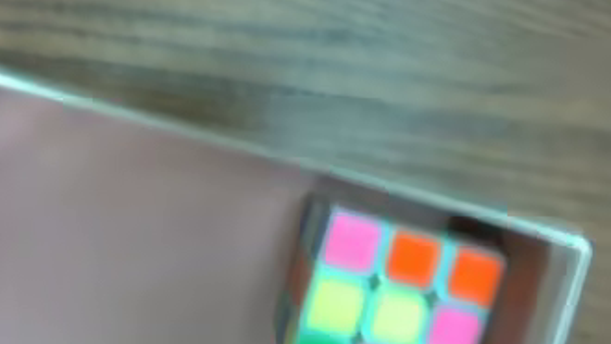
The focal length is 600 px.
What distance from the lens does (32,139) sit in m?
0.222

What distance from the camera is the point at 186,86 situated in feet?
0.750

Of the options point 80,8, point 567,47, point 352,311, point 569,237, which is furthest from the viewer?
point 567,47

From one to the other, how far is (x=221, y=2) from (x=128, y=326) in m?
0.130

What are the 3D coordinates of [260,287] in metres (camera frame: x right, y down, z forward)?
(-0.018, 0.046, 0.235)

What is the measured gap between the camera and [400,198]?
0.239 meters

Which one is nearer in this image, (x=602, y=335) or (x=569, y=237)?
(x=569, y=237)

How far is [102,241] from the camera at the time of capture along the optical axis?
0.227 metres

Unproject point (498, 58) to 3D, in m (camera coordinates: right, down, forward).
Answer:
(0.075, -0.044, 0.241)

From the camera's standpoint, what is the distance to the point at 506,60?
0.793 feet

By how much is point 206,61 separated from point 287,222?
0.070 m

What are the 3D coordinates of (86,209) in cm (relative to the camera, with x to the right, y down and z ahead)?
(-8.5, 1.5, 22.6)

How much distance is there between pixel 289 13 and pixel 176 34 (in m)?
0.044

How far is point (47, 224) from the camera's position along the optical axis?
0.737 feet

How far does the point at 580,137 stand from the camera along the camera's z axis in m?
0.247

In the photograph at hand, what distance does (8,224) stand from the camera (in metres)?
0.223

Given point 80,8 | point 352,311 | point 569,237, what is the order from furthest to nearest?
1. point 80,8
2. point 352,311
3. point 569,237

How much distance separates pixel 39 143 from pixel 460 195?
16.5cm

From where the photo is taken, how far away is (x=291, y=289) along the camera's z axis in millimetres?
212

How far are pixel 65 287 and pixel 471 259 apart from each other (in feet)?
0.494

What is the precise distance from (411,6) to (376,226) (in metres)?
0.100

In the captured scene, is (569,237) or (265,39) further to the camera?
(265,39)
